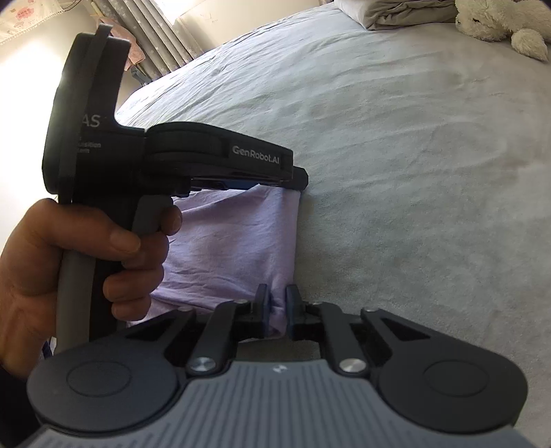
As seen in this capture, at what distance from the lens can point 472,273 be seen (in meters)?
0.118

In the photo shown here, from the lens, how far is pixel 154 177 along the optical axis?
0.378 feet

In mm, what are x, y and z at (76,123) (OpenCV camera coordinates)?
(-83, -44, 75)

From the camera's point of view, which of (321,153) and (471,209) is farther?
(321,153)

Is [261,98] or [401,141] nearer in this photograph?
[401,141]

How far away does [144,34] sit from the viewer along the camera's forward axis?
1654mm

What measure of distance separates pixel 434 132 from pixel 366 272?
154 mm

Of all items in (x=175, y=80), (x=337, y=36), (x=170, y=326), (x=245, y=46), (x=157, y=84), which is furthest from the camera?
(x=157, y=84)

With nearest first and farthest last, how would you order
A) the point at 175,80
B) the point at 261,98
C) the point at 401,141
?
1. the point at 401,141
2. the point at 261,98
3. the point at 175,80

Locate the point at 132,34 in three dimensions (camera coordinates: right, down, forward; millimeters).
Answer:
(-1382, -1844, 1604)

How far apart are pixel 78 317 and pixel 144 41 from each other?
2715mm

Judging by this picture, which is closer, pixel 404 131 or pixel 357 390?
pixel 357 390

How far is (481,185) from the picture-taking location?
0.146 m

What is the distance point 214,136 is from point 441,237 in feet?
0.478

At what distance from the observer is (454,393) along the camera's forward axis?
0.124ft

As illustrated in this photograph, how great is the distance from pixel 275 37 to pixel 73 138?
894 millimetres

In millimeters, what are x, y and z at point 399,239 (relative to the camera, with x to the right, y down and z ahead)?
(80, 7, 155)

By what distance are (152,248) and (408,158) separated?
204 millimetres

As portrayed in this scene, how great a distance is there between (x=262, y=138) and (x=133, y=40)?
2.517 meters

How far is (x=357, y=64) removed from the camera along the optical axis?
32.4cm

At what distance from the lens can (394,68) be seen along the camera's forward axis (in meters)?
0.280

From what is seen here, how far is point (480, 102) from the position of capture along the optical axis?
186 millimetres

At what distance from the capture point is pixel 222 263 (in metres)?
0.180
